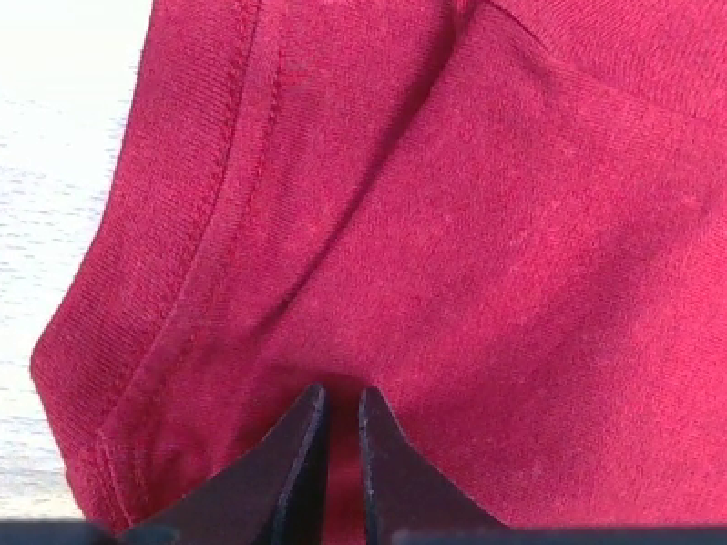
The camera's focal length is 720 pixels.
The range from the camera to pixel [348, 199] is 14.3 cm.
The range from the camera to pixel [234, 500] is 8.6 cm.
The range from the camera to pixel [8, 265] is 14.0 cm.
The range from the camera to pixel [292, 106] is 13.8 cm.
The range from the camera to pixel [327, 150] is 14.1 cm.
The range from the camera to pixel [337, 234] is 14.4 cm.
